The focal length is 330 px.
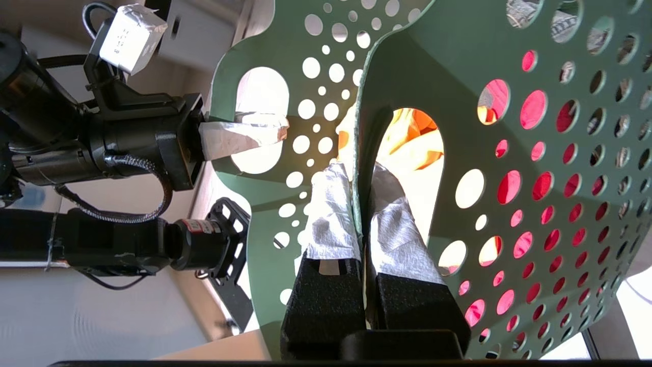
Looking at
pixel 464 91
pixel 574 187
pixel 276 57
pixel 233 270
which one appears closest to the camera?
pixel 464 91

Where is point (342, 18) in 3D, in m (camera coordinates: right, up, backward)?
(0.014, 0.139, -0.274)

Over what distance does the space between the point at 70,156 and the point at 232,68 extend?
5.98 inches

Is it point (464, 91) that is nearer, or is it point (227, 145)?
point (464, 91)

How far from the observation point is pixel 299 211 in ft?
0.984

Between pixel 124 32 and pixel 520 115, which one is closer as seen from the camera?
pixel 520 115

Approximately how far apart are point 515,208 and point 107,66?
12.13 inches

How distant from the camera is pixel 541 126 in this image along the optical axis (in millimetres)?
169

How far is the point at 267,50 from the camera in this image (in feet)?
0.898

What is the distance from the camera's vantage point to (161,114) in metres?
0.269

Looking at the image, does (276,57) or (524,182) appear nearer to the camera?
(524,182)

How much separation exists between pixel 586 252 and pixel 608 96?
0.117 meters

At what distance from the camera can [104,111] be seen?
0.862 ft

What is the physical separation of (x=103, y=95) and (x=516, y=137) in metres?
0.295

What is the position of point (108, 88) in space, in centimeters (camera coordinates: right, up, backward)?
(-17.8, 7.7, -26.5)

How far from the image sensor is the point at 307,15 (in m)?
0.269

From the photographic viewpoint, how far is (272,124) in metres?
0.284

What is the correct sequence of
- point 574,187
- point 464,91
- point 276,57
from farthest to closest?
point 276,57, point 574,187, point 464,91

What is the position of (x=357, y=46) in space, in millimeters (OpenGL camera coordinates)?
(28, 120, -286)

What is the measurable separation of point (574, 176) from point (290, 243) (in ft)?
0.721

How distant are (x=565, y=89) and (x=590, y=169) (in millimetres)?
66

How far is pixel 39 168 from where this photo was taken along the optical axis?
0.266m

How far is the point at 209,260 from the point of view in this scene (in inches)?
23.37
